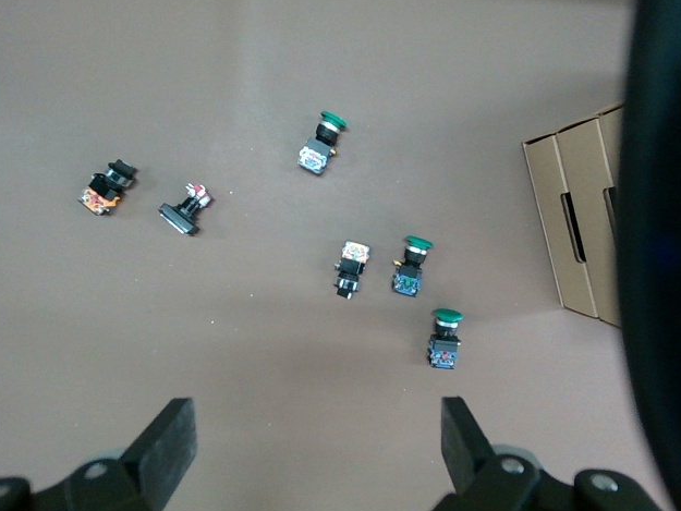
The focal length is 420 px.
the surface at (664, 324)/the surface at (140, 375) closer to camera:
The surface at (664, 324)
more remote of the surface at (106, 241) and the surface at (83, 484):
The surface at (106, 241)
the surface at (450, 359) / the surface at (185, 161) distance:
0.456 metres
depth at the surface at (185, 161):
0.584 metres
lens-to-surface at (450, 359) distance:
0.579 metres
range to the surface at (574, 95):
0.579 metres
